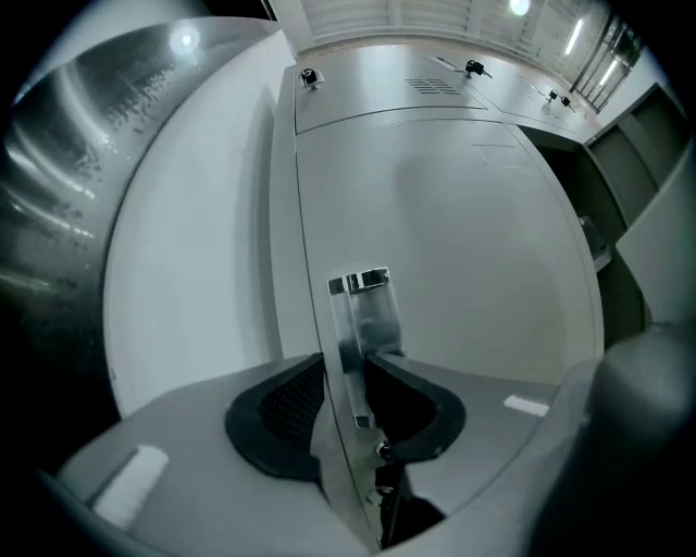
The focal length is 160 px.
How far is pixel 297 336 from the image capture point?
0.107m

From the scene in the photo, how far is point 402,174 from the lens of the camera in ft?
0.380

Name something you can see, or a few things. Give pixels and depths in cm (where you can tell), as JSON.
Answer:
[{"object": "grey locker door", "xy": [458, 239], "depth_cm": 10.3}, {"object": "chrome handle", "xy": [364, 320]}]

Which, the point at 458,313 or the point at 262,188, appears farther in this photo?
the point at 262,188

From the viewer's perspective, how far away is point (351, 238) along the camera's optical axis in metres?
0.112

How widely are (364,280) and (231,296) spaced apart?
0.104 metres

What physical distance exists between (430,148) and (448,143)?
0.078ft

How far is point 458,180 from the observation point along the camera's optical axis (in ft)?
0.353

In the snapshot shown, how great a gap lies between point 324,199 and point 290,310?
8.6 cm

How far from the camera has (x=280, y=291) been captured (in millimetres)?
113

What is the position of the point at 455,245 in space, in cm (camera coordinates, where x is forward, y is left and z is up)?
(10.3, -7.5, 2.2)

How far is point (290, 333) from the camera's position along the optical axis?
10.8cm

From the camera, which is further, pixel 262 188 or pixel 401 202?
pixel 262 188

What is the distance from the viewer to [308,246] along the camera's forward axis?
0.377 feet

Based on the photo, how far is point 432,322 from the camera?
99 millimetres

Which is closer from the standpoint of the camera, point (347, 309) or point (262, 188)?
point (347, 309)

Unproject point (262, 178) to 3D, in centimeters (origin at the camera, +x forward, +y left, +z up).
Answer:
(14.4, 9.0, 10.2)
